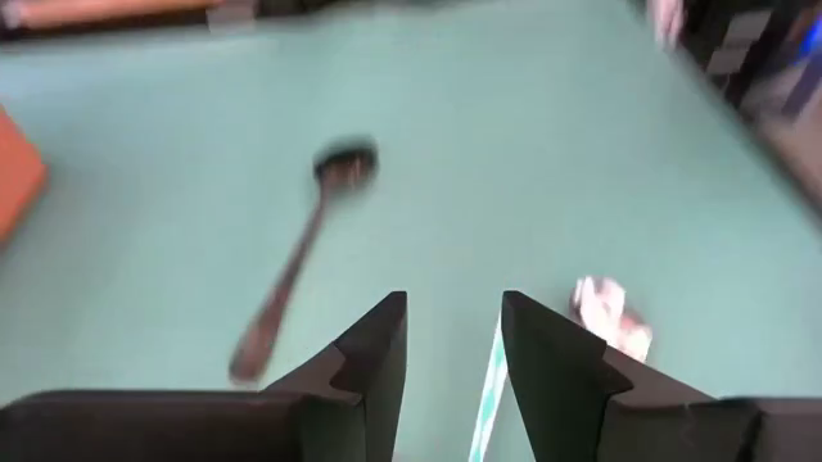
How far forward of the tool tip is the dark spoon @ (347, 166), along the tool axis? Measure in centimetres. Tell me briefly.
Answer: 21.6 cm along the approach axis.
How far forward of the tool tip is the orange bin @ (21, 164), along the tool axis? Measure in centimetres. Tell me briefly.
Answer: 22.3 cm along the approach axis.
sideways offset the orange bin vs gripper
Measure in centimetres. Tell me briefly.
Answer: 31.8 cm to the left.
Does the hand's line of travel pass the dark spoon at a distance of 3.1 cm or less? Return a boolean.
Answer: false
